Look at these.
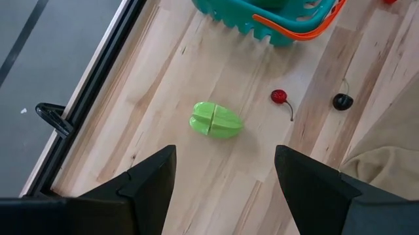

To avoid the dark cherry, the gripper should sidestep left.
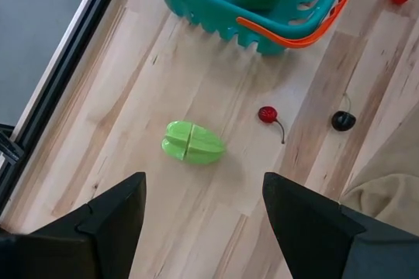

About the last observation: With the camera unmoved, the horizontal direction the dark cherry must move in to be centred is left.
